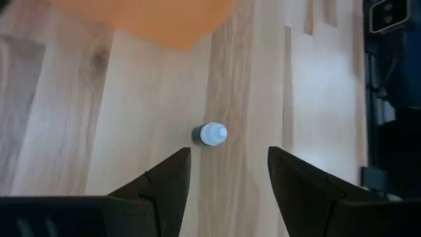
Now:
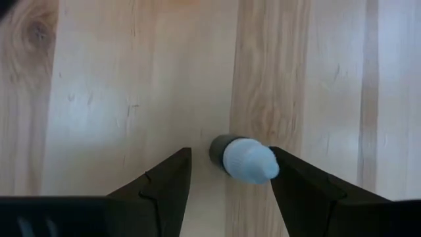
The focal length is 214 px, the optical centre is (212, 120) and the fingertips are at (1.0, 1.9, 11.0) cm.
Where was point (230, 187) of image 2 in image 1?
[203, 154]
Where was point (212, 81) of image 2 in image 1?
[194, 95]
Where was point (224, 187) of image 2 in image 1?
[200, 154]
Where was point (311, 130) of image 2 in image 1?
[252, 126]
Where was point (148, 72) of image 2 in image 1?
[158, 88]
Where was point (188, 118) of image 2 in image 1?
[179, 116]
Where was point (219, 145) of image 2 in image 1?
[197, 129]
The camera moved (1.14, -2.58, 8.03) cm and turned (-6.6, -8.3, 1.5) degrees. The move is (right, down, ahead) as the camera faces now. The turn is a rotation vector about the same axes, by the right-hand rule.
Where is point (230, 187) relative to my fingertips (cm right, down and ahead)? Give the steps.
In image 1: (203, 154)
Lens distortion: small
Corrected for the turn = (203, 154) rotated by (6.6, 8.3, -1.5) degrees = (235, 129)
Disparity in y = 129 - 187 = -58 px
Pixels from centre = 129 - 120 = 9 px
Depth = (focal length * move down - pixels from centre * move ahead) / disparity = (214 * (-2.58) - 9 * 8.03) / (-58) = (-552.12 - 72.27) / (-58) = -624.39 / (-58) = 10.8 cm
Right of the camera = (x - centre x) * depth / focal length = (230 - 212) * 10.8 / 214 = 0.9 cm
Down from the camera = (y - centre y) * depth / focal length = (187 - 120) * 10.8 / 214 = 3.4 cm
From the fingertips = (right, down, depth) - fingertips = (0.9, 3.4, 10.8) - (1.0, 1.9, 11.0) = (-0.1, 1.5, -0.2) cm
Would closing now pinch that exact spot? maybe
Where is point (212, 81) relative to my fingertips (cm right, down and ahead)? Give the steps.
In image 1: (194, 95)
Lens distortion: small
Corrected for the turn = (194, 95) rotated by (6.6, 8.3, -1.5) degrees = (224, 70)
Disparity in x = 224 - 212 = 12 px
Pixels from centre = 224 - 212 = 12 px
Depth = (focal length * move right - pixels from centre * move ahead) / disparity = (214 * 1.14 - 12 * 8.03) / 12 = (243.96 - 96.36) / 12 = 147.6 / 12 = 12.3 cm
Right of the camera = (x - centre x) * depth / focal length = (212 - 212) * 12.3 / 214 = 0.0 cm
Down from the camera = (y - centre y) * depth / focal length = (81 - 120) * 12.3 / 214 = -2.2 cm
From the fingertips = (right, down, depth) - fingertips = (0.0, -2.2, 12.3) - (1.0, 1.9, 11.0) = (-1.0, -4.1, 1.3) cm
Would closing now pinch that exact spot? no
